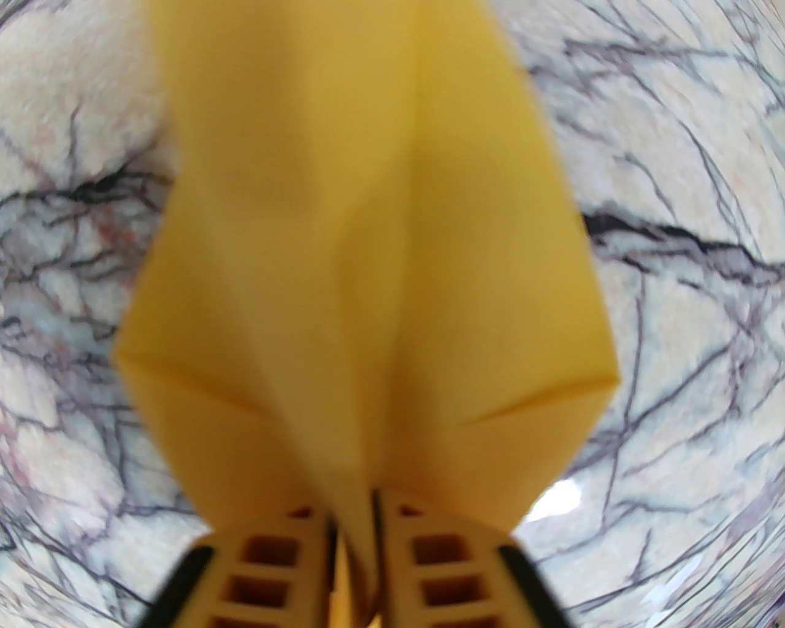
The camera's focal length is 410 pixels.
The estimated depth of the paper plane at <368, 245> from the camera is 85 millimetres.
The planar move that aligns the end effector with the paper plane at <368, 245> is 9 millimetres to the right and 54 millimetres up.
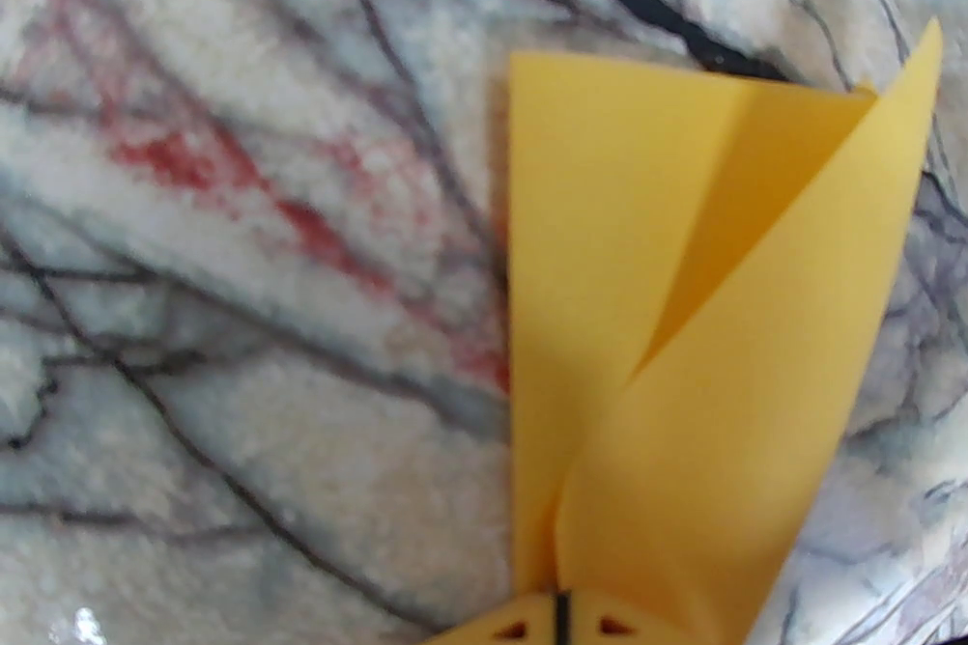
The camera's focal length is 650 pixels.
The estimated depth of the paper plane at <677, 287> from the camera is 92 millimetres.
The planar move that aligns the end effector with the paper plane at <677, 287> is 23 millimetres to the right and 42 millimetres up.
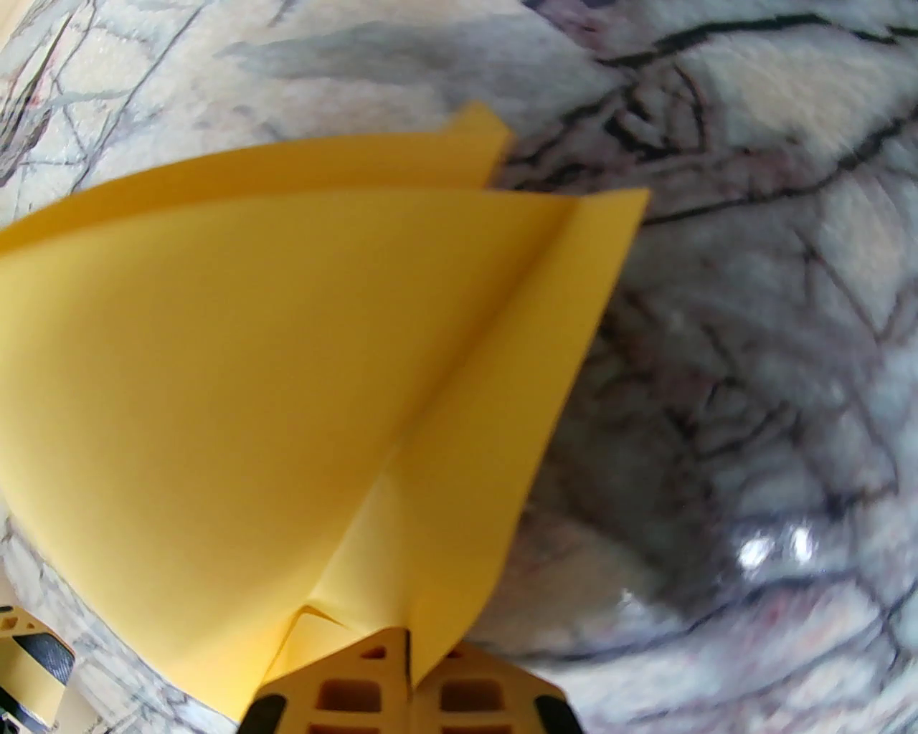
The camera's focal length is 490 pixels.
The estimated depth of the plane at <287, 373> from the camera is 75 millimetres.
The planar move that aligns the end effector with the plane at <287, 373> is 23 millimetres to the left and 50 millimetres up.
